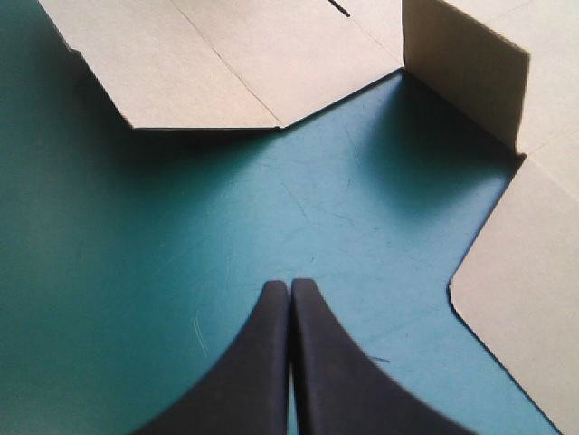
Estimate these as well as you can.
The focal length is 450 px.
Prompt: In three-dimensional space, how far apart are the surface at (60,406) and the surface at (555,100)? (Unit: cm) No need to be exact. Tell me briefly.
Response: Straight line: 33 centimetres.

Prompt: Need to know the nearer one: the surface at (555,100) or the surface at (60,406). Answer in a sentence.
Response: The surface at (60,406) is the nearer one.

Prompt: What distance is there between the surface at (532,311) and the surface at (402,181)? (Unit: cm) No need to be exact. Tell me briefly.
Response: Roughly 9 centimetres in a straight line.

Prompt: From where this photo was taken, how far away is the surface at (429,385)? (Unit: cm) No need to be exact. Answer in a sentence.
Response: The camera is 21 centimetres from the surface at (429,385).

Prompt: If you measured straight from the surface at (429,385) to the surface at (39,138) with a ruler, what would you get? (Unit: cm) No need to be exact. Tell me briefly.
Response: Close to 25 centimetres.

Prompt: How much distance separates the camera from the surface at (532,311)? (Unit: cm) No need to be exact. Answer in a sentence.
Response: I'd estimate 23 centimetres.

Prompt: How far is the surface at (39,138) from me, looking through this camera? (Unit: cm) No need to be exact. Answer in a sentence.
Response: The camera is 27 centimetres from the surface at (39,138).

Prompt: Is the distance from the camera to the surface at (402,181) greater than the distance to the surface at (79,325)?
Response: yes

